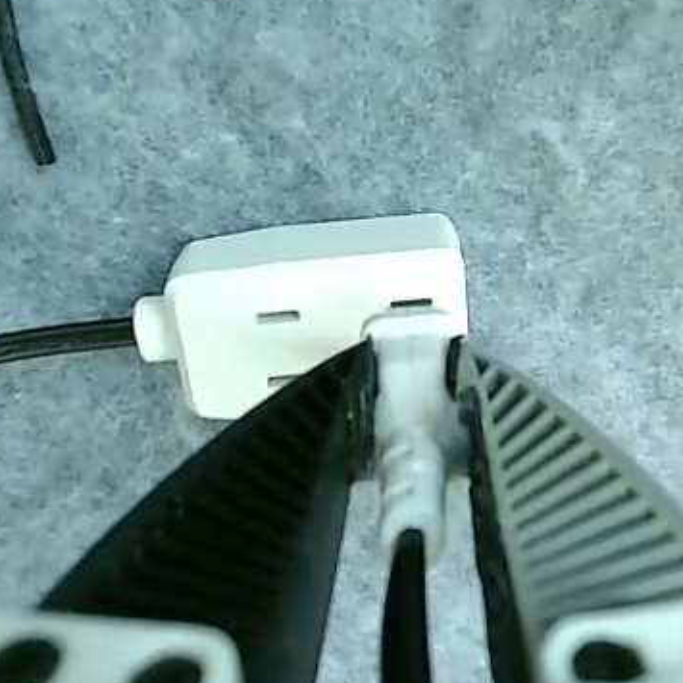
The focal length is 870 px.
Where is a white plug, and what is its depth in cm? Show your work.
Pixel: (254, 306)
Endpoints: (137, 345), (465, 279)
Span in the image = √((465 - 137)² + (345 - 279)²) = 335 px
Real span ≈ 6.0 cm
Depth = focal length × real span / span in the image = 870 × 6.0 / 335 = 15.6 cm
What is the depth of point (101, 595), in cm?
8.1
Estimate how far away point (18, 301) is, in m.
0.16
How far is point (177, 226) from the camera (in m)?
0.15
